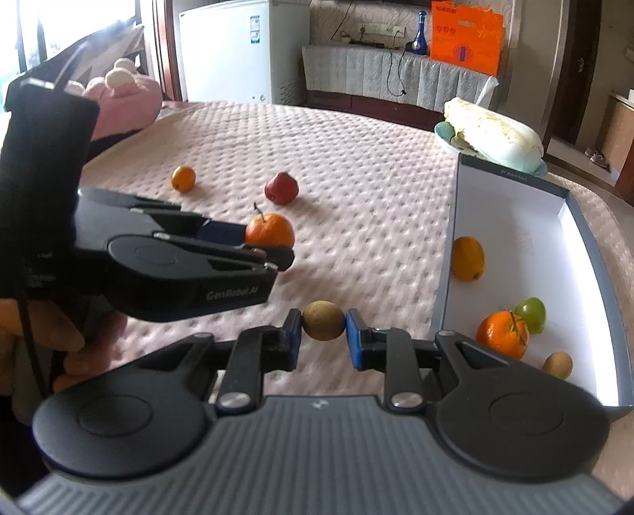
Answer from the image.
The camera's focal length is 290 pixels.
Operator: Camera-to-surface at (310,53) range (inches)? No need to be exact. Number only.
Robot: 64
Operator: Camera-to-surface at (417,163) range (inches)? No need to be exact. Number only.
Robot: 16
Operator: Camera-to-surface at (544,202) range (inches)? No need to be exact. Number only.
Robot: 12
Operator: Camera-to-surface at (505,332) range (inches)? No need to be exact. Number only.
Robot: 6
Operator: Camera-to-surface at (506,337) range (inches)? No need to be exact. Number only.
Robot: 6
Operator: Camera-to-surface at (535,82) range (inches)? No need to be exact. Number only.
Robot: 53
Operator: Could you estimate how far the surface at (443,357) is from the camera (inches)? No need to be exact. Number only.
Robot: 3
